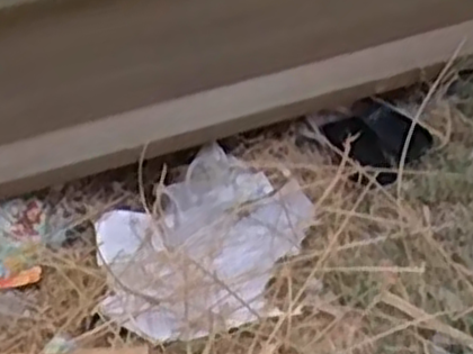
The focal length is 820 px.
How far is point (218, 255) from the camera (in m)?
0.991
